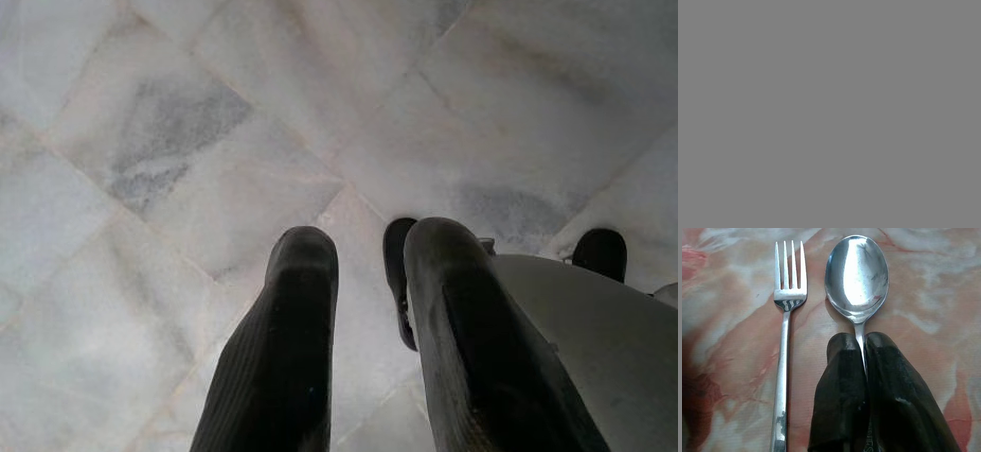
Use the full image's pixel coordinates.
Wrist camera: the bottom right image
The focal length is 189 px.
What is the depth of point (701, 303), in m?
0.131
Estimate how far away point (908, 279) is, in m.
0.142
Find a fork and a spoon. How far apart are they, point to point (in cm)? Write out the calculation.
Fork: at (788, 303), depth ≈ 12.7 cm
Spoon: at (857, 272), depth ≈ 12.8 cm
Gap in the image plane ≈ 5.2 cm
Depth gap = 12.8 - 12.7 = 0.1 cm
Distance = √(gap in the image plane² + depth gap²) = √(5.2² + 0.1²) = 5.2 cm
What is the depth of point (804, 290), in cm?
13.3
